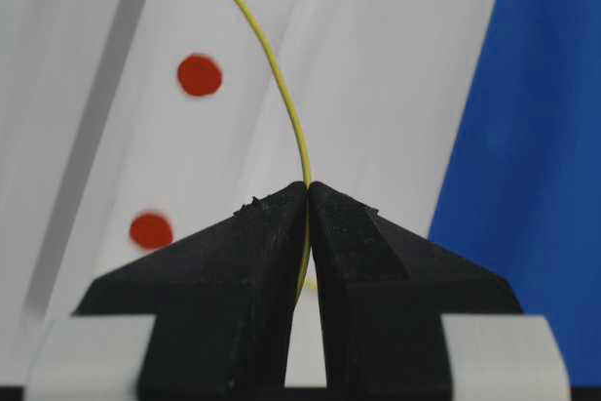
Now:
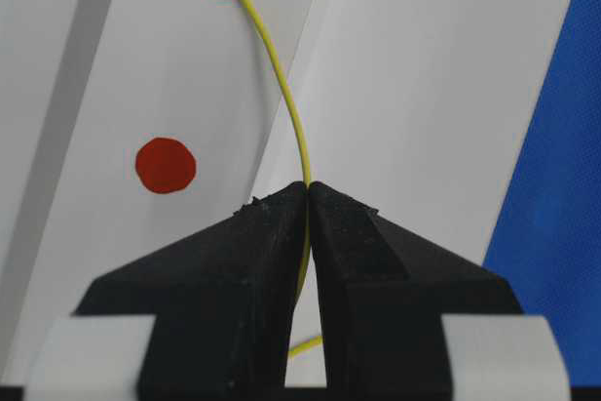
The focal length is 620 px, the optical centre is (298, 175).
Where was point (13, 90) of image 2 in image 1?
[81, 25]
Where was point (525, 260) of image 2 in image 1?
[478, 175]
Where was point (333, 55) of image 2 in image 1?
[323, 5]
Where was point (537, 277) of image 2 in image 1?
[488, 189]
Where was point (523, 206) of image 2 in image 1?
[475, 130]
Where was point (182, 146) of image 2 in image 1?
[211, 63]
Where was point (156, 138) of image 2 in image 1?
[191, 56]
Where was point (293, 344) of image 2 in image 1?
hidden
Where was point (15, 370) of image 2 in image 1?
[77, 239]
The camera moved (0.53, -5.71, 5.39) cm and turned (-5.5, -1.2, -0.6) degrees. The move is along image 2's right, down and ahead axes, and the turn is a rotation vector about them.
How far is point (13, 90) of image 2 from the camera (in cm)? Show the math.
In image 1: (81, 25)
Lens distortion: small
Without the rotation = (81, 25) rotated by (5.5, 1.2, 0.6) degrees = (91, -41)
Shift in y = -41 - 90 = -131 px
Pixels from centre = -41 - 175 = -216 px
Depth = (focal length · move down - pixels from centre · move ahead) / shift = (620 · (-5.71) - (-216) · 5.39) / (-131) = (-3540.2 - (-1164.24)) / (-131) = -2375.96 / (-131) = 18.1 cm
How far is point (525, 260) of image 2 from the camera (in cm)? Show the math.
In image 1: (478, 175)
Lens distortion: small
Without the rotation = (478, 175) rotated by (5.5, 1.2, 0.6) degrees = (493, 117)
Shift in y = 117 - 260 = -143 px
Pixels from centre = 117 - 175 = -58 px
Depth = (focal length · move down - pixels from centre · move ahead) / shift = (620 · (-5.71) - (-58) · 5.39) / (-143) = (-3540.2 - (-312.62)) / (-143) = -3227.58 / (-143) = 22.6 cm
